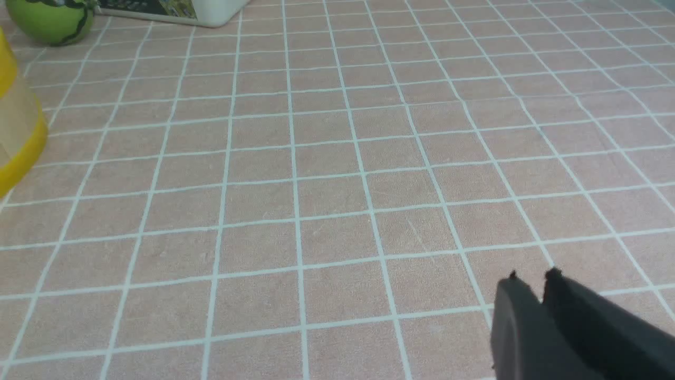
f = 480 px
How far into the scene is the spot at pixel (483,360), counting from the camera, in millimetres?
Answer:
237 millimetres.
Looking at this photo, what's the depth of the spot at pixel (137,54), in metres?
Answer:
0.482 metres.
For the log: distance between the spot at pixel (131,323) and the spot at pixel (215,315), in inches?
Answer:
1.7 inches.
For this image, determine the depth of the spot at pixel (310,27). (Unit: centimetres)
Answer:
52.2 centimetres.
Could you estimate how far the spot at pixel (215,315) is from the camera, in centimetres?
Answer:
25.8 centimetres.
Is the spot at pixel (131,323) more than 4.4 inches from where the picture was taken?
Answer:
Yes.
